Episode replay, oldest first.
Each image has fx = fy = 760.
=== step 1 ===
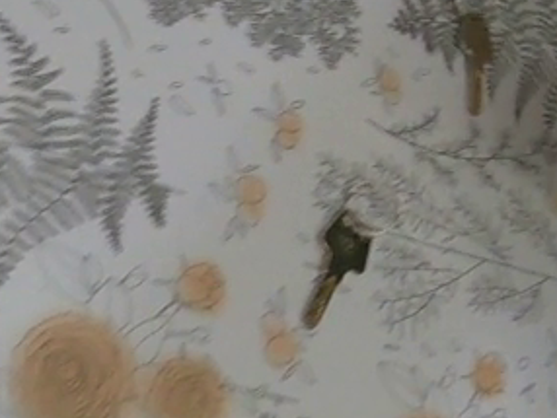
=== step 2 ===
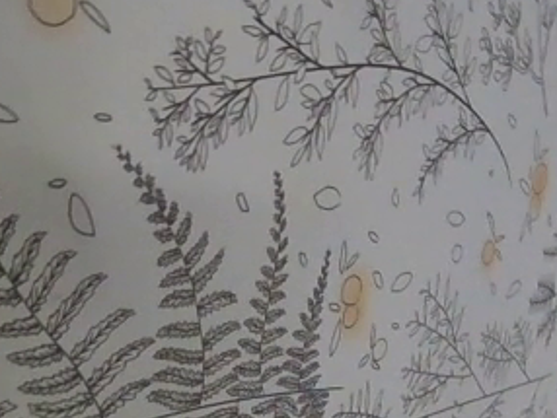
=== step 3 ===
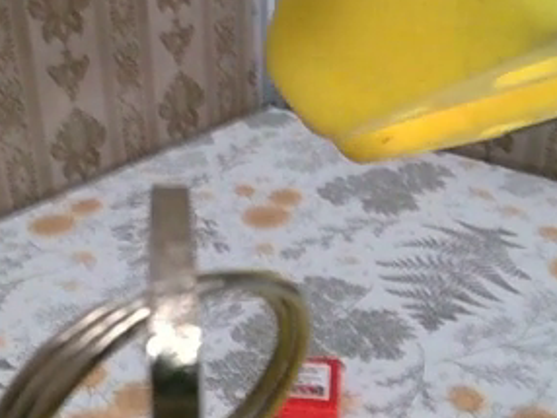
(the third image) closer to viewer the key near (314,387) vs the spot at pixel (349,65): The spot at pixel (349,65).
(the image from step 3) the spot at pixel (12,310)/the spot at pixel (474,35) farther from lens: The spot at pixel (12,310).
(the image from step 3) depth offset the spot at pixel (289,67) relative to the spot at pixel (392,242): -0.510 m.
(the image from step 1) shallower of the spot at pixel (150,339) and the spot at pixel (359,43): The spot at pixel (150,339).
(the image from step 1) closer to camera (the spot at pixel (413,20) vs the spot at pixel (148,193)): The spot at pixel (148,193).
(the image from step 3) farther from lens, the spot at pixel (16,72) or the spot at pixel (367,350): The spot at pixel (16,72).
